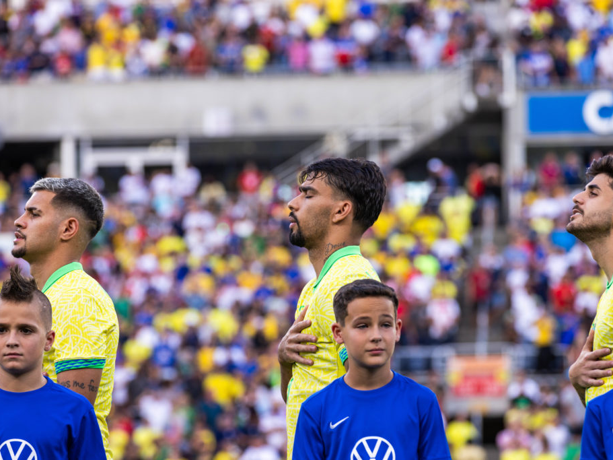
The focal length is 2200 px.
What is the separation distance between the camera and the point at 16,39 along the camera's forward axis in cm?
4567

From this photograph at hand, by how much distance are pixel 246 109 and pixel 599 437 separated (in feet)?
123

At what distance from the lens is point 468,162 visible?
4598 centimetres

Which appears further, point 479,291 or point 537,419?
point 479,291

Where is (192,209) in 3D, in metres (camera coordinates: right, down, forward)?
(-1.89, -0.34, 36.70)

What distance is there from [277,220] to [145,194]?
4.64m

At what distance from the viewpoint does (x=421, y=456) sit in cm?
852

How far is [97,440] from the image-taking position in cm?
858

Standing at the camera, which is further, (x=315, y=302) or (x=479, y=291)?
(x=479, y=291)

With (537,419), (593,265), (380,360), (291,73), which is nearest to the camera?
(380,360)

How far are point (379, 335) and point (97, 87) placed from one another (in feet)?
122

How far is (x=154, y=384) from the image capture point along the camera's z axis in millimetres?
29170

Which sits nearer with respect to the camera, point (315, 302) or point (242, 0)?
point (315, 302)

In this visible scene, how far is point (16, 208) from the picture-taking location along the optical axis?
37.4 metres

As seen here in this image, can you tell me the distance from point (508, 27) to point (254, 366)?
1763 cm

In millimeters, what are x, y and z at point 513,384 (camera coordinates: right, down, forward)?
(2709, 2030, 28858)

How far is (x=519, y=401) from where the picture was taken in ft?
92.3

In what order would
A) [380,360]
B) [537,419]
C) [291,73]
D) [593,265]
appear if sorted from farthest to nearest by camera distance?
[291,73]
[593,265]
[537,419]
[380,360]

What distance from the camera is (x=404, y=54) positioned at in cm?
4539

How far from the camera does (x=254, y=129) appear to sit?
45.9 m

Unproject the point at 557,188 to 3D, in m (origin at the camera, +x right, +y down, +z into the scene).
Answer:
(4.18, -0.69, 36.60)

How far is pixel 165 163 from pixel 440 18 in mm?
6661

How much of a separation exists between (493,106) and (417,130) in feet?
5.20
